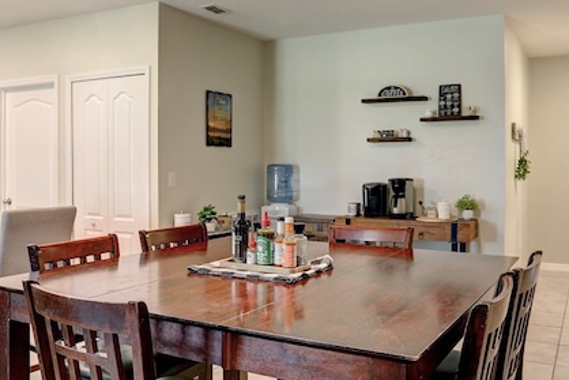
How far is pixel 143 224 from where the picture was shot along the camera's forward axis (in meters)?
4.28

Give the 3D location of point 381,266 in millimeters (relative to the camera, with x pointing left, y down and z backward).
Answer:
(-379, 296, -2183)

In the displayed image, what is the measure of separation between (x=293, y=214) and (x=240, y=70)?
1452 millimetres

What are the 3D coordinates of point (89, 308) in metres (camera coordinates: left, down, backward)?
(0.44, 0.27, -1.26)

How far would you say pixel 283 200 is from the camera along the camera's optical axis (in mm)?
5459

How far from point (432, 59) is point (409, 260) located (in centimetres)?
302

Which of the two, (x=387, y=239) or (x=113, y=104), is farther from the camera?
(x=113, y=104)

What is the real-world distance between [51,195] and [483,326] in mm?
4310

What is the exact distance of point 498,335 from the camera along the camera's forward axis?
144cm

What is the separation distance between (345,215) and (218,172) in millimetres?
1218

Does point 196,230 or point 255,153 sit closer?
point 196,230

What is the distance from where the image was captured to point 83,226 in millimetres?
4648

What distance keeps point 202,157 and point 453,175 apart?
7.12ft

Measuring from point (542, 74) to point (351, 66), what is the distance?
274 cm

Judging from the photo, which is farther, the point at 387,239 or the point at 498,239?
the point at 498,239

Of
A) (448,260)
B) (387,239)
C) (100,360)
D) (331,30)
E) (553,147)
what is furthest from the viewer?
(553,147)

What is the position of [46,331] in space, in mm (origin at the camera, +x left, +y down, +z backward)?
(597, 355, -1407)

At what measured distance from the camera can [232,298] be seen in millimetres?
1617

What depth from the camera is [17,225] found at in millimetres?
2702

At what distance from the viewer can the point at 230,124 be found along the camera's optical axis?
5.05m

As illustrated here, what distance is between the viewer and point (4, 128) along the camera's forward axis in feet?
16.8

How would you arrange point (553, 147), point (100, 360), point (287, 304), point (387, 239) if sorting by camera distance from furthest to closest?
point (553, 147), point (387, 239), point (287, 304), point (100, 360)

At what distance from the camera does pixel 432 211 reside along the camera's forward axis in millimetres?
4678
